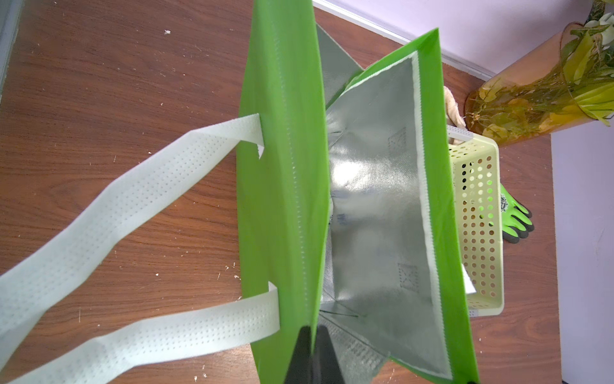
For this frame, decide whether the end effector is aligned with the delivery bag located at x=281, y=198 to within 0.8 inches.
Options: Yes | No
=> No
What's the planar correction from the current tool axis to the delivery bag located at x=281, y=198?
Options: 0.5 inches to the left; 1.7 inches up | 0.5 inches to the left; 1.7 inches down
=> 0.5 inches to the left; 1.7 inches up
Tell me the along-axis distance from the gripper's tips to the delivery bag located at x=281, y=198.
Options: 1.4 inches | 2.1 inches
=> 1.4 inches
